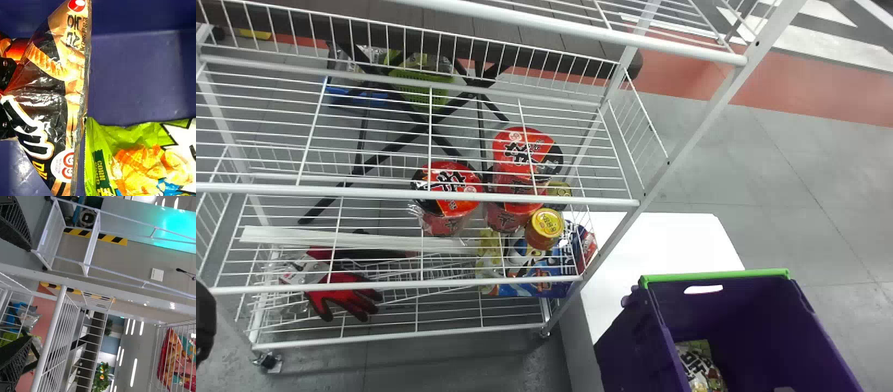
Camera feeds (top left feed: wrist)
What depth does the camera see the point at (194, 43) at?
Close to 273 mm.

Quick check: how far is the point at (135, 62) from the point at (118, 108)?
Roughly 69 mm.

Estimate the camera's range to the point at (5, 186).
I'd say 257 mm.

Check: the point at (160, 106) nearer than 100 mm to camera? Reply YES or NO.
NO

Looking at this photo, what's the depth of the point at (92, 100)?
About 263 mm from the camera.

